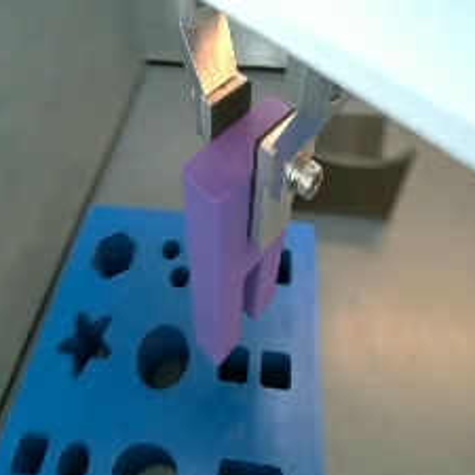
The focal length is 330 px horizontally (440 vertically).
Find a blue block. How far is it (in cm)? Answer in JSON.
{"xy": [87, 433], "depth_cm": 23.8}
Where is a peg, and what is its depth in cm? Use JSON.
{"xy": [224, 243], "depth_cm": 13.6}
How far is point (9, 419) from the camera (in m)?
0.245
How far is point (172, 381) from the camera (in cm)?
30.2
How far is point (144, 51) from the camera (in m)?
0.563
